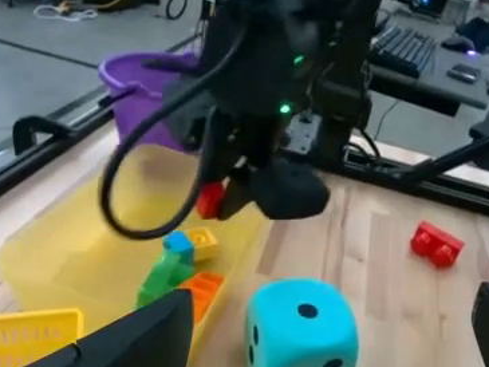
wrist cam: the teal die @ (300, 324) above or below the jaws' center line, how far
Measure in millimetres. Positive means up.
-133
